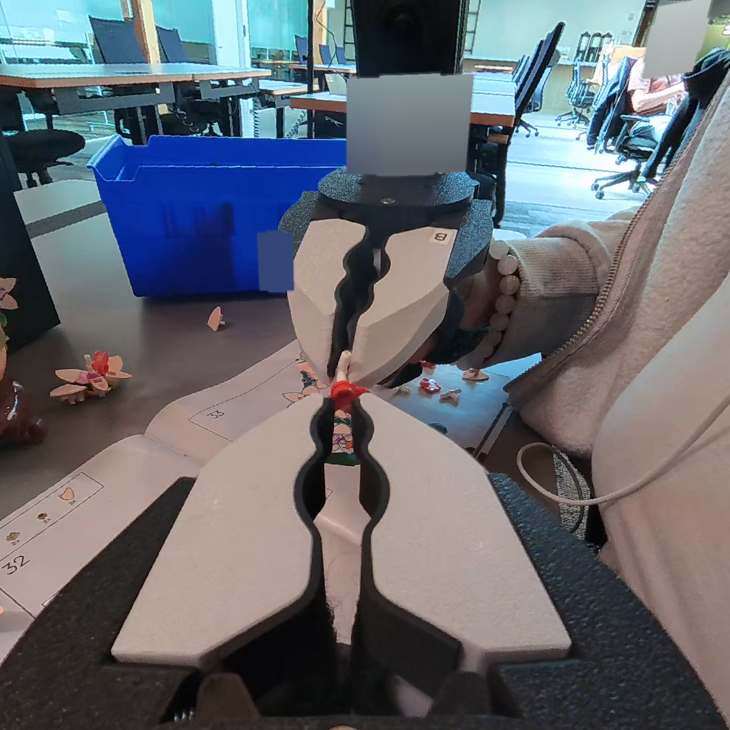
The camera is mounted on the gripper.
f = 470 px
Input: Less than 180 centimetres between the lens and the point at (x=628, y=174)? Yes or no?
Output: No
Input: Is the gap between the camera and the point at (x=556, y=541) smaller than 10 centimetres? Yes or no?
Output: Yes
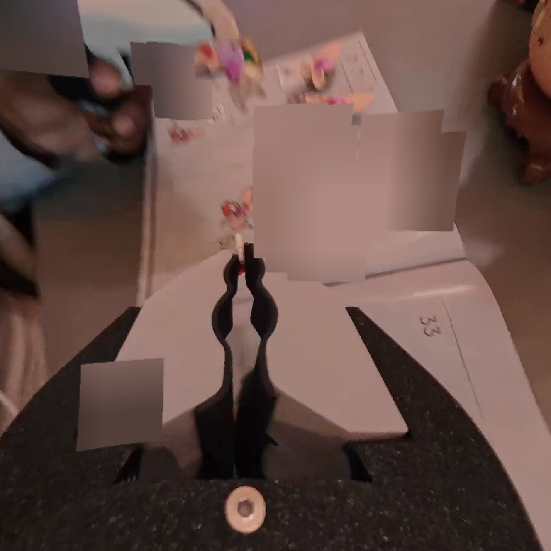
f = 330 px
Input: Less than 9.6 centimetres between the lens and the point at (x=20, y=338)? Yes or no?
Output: No
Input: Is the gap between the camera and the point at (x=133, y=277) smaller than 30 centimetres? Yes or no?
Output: Yes
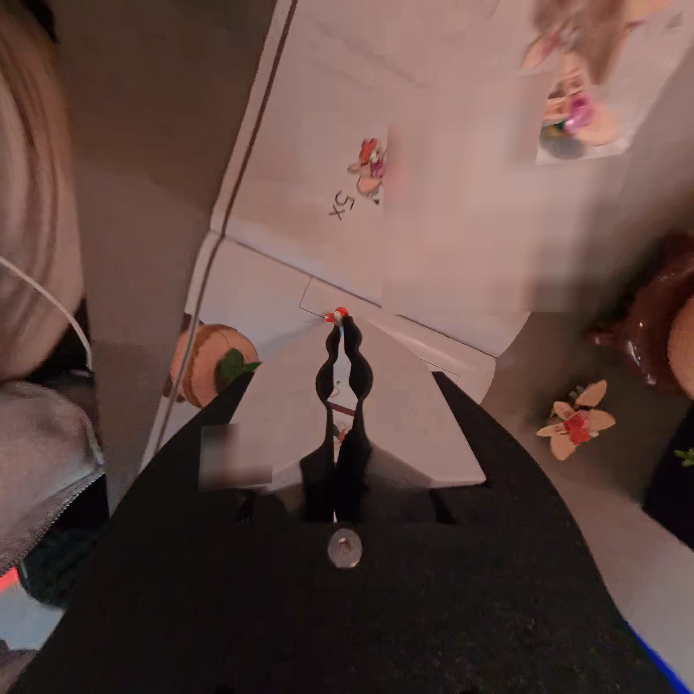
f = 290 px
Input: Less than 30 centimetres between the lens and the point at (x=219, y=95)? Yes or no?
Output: Yes
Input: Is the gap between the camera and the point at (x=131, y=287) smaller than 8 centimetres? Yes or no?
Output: No
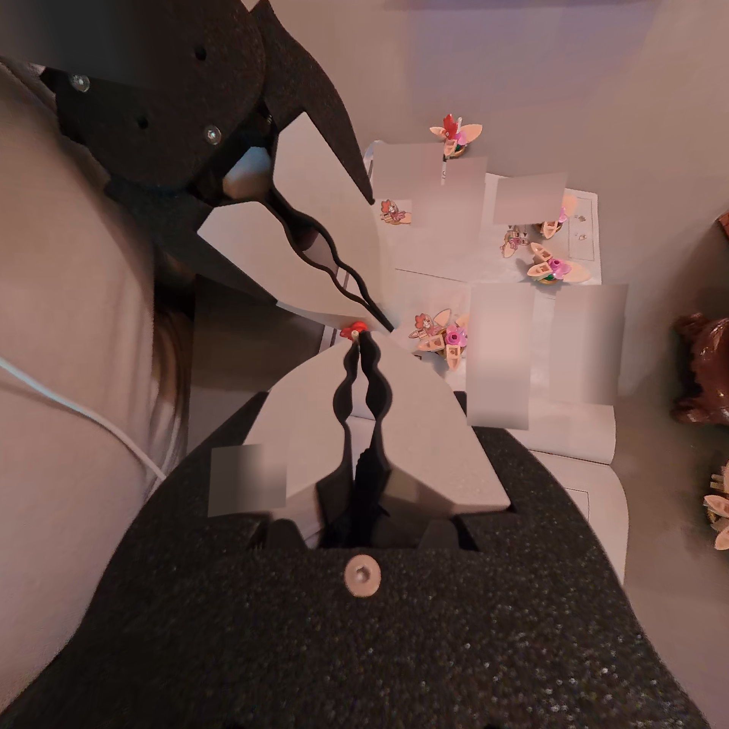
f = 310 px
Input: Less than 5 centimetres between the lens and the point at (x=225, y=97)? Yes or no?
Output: No
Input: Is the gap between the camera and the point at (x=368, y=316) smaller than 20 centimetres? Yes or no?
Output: Yes
